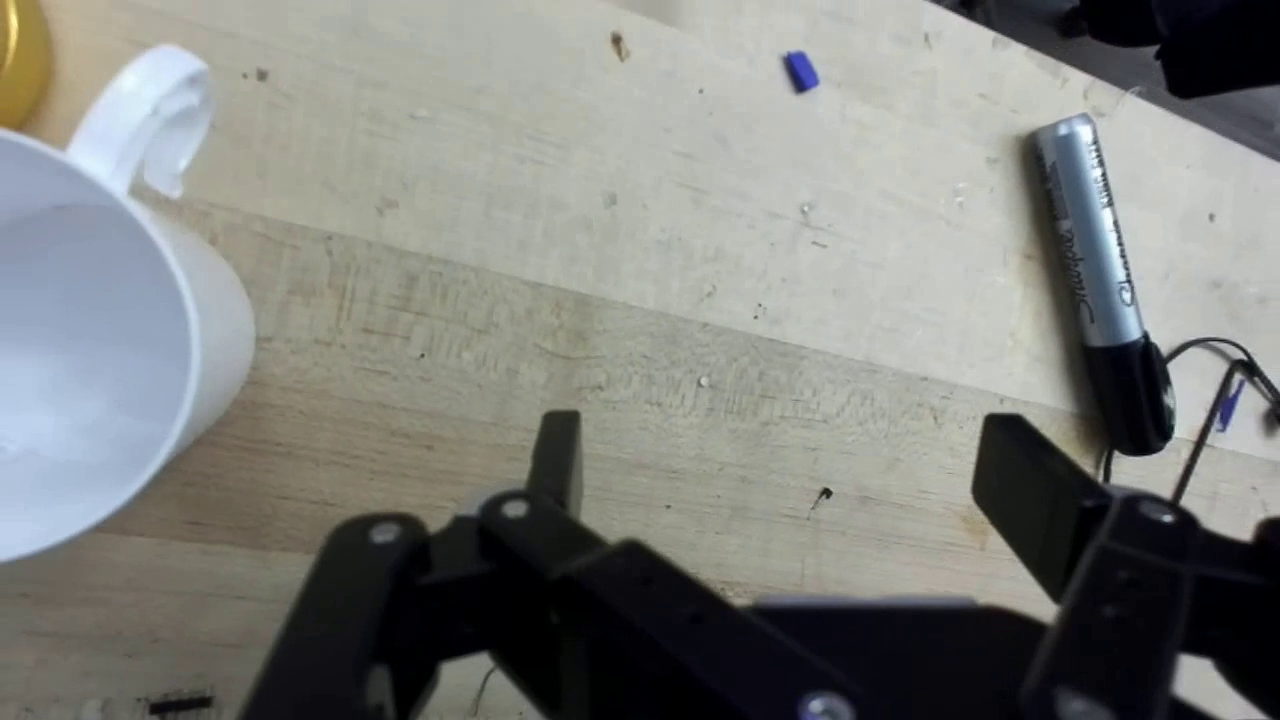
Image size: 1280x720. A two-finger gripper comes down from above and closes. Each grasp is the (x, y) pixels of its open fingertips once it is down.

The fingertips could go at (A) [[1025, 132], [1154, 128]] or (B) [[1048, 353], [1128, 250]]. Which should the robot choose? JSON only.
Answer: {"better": "B", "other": "off_balance"}

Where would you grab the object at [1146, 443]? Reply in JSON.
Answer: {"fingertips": [[1049, 381], [1171, 348]]}

